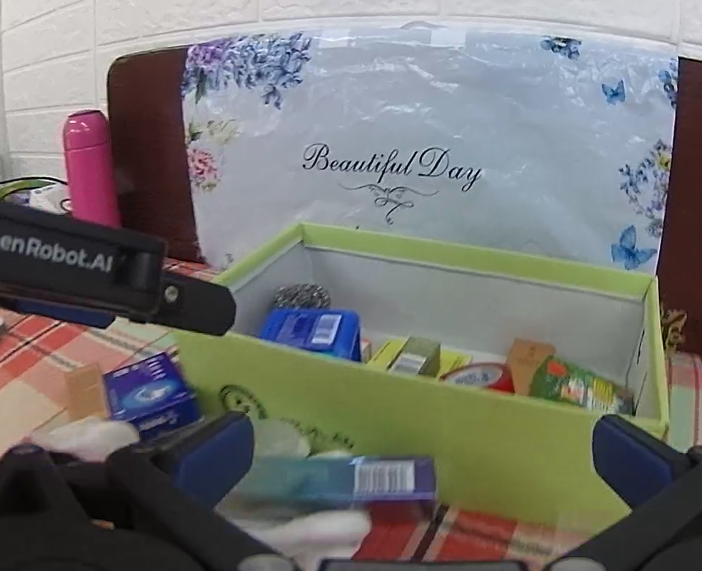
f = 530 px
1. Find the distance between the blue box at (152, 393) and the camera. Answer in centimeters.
Approx. 31.9 cm.
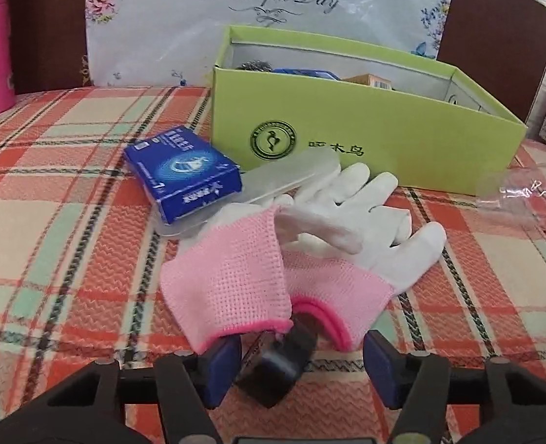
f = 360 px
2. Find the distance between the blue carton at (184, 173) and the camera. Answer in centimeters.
Approx. 22.4 cm.
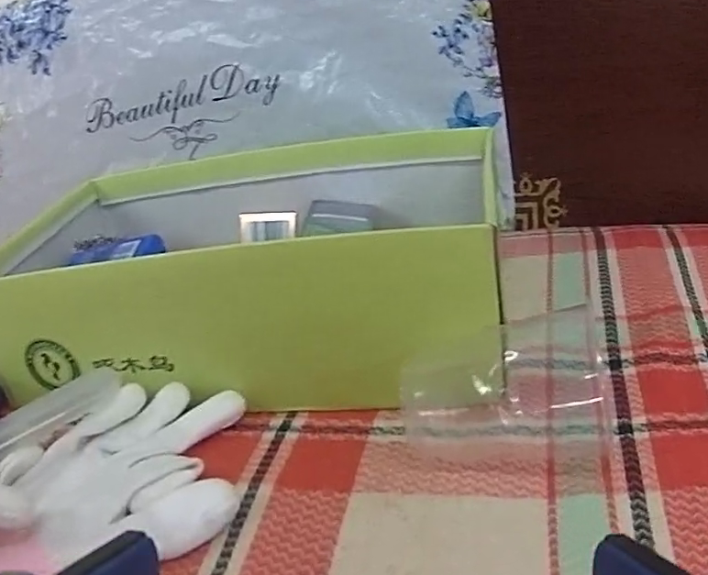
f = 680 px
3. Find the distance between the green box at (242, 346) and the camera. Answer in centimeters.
Approx. 30.6 cm.
